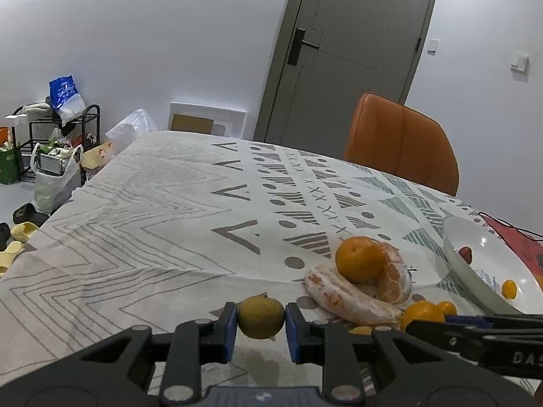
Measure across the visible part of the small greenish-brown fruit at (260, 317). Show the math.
Physical span: about 2.2 cm
Edge pixels: (255, 295), (266, 338)
Span in pixels = sqrt((266 - 255)^2 + (338 - 295)^2) = 44 px
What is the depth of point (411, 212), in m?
0.399
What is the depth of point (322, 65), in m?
1.389
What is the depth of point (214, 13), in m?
1.171
